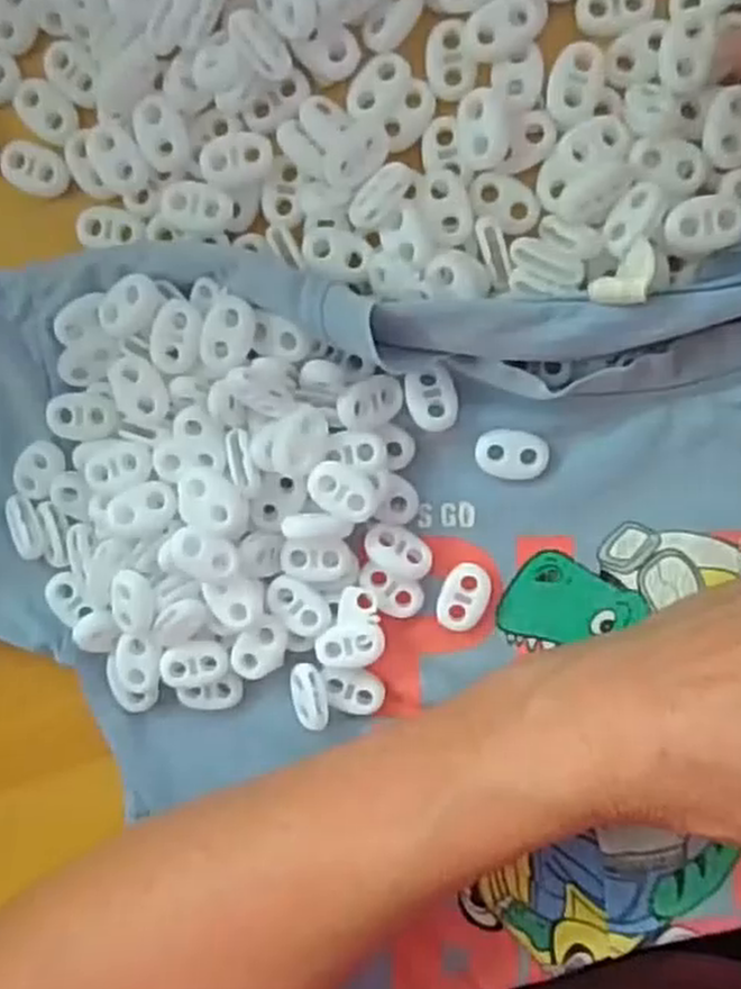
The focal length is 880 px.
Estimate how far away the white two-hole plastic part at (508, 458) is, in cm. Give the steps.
Edge pixels: (474, 455), (550, 455)
Actual size ≈ 2.4 cm
Size in the image = 550 - 474 = 76 px
Depth = focal length × actual size / size in the image = 880 × 2.4 / 76 = 27.8 cm
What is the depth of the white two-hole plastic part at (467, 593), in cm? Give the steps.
Edge pixels: (464, 562), (464, 632)
Actual size ≈ 2.3 cm
Size in the image = 632 - 562 = 70 px
Depth = focal length × actual size / size in the image = 880 × 2.3 / 70 = 28.9 cm
